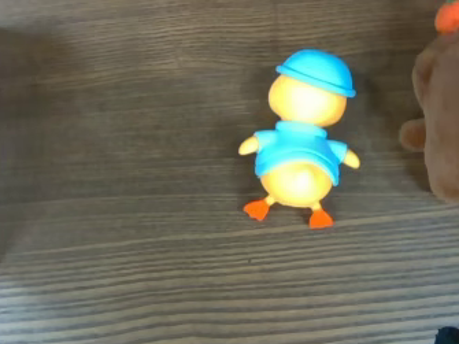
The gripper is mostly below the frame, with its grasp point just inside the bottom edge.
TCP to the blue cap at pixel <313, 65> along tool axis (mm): 213
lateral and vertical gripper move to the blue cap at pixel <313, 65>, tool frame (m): 0.056 right, 0.021 up
